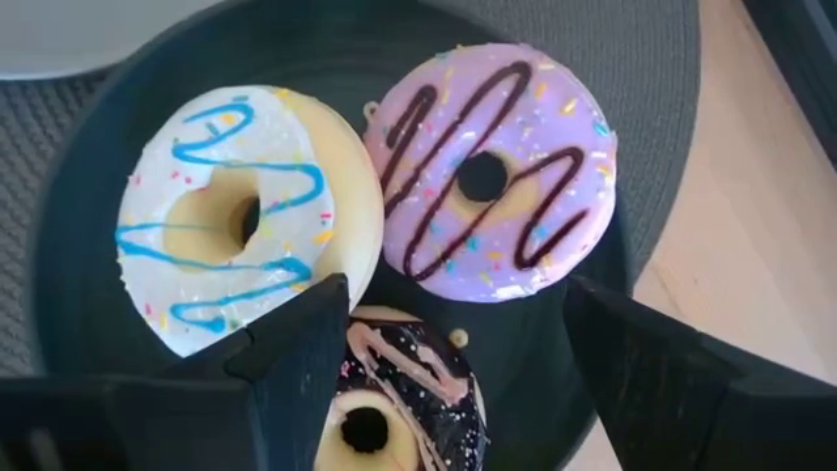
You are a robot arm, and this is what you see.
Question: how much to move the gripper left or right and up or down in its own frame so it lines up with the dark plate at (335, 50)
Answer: left 0.040 m, then up 0.065 m

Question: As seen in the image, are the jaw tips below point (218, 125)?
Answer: yes

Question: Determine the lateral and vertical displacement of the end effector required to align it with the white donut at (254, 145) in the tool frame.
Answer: left 0.056 m, then up 0.038 m

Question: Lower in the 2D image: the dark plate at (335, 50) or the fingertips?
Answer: the fingertips

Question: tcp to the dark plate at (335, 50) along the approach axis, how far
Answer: 0.069 m

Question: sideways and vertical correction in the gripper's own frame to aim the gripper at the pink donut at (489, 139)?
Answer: right 0.011 m, then up 0.039 m

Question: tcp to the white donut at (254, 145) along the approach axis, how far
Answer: 0.022 m

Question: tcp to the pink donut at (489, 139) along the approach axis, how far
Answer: 0.032 m

